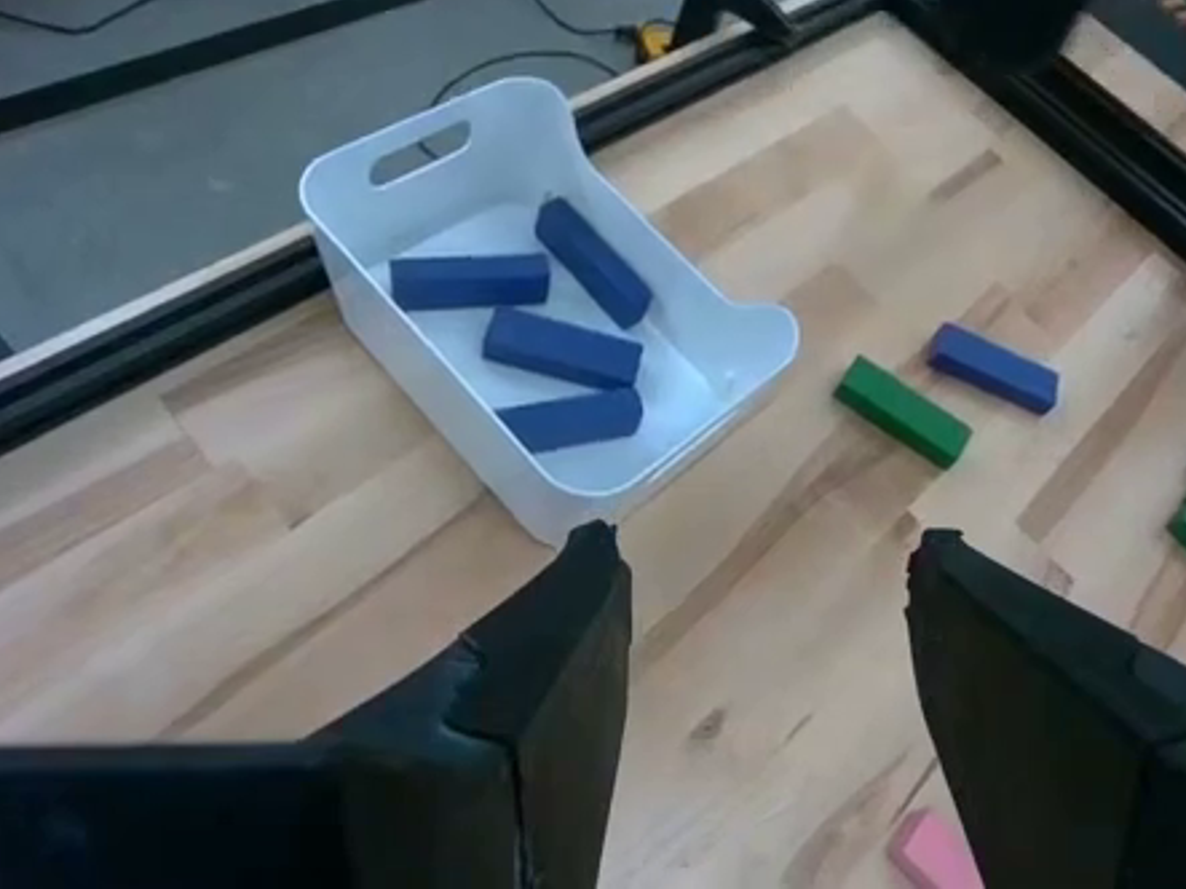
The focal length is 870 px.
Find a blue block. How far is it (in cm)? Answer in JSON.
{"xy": [611, 282], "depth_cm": 43.9}
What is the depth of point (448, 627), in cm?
36.2
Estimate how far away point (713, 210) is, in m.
0.52
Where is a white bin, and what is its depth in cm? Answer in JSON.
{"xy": [456, 210], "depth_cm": 44.5}
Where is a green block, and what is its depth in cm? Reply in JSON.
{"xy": [874, 392], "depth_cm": 46.1}
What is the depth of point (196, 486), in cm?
36.4
